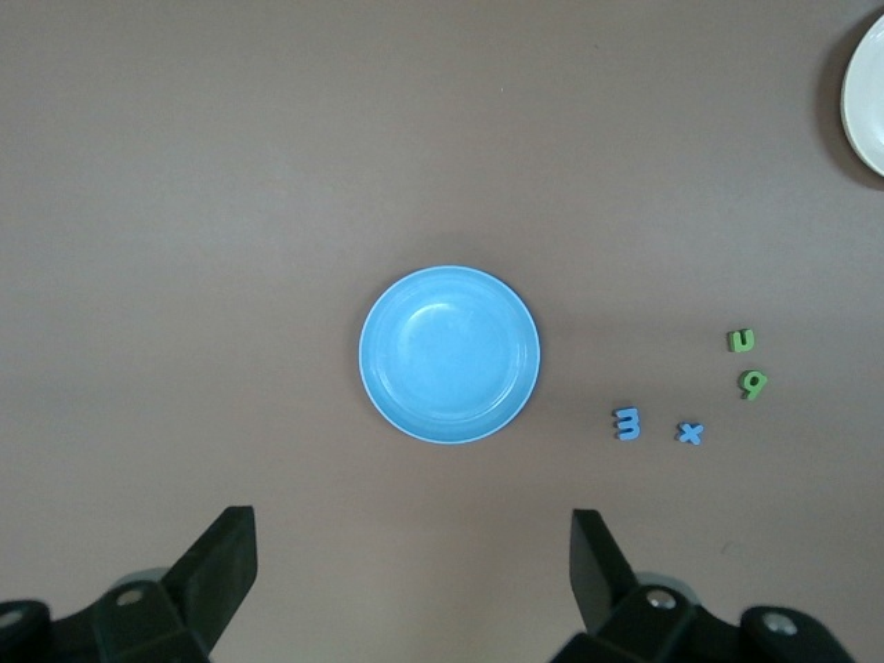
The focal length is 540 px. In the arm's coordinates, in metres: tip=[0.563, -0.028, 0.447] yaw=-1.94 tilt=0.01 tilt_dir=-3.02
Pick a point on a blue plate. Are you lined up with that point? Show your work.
Blue plate: pixel (449, 344)
Going straight down, the gripper lands at: (435, 353)
Offset right in the picture ≈ 0.016 m
Offset up in the picture ≈ 0.009 m
Picture right, in the arm's axes = (cos(yaw), sin(yaw)) = (cos(-1.94), sin(-1.94)) = (-0.361, -0.933)
Picture up, in the arm's axes = (-sin(yaw), cos(yaw)) = (0.933, -0.361)
Move = offset right · picture right + offset up · picture up = 0.016 · (-0.361, -0.933) + 0.009 · (0.933, -0.361) = (0.003, -0.018) m
Goal = tip + move = (0.563, -0.028) + (0.003, -0.018) = (0.566, -0.046) m
Distance to move = √(0.003² + (-0.018)²) = 0.018 m
Lined up (within 0.02 m)? 0.018 < 0.02, so yes
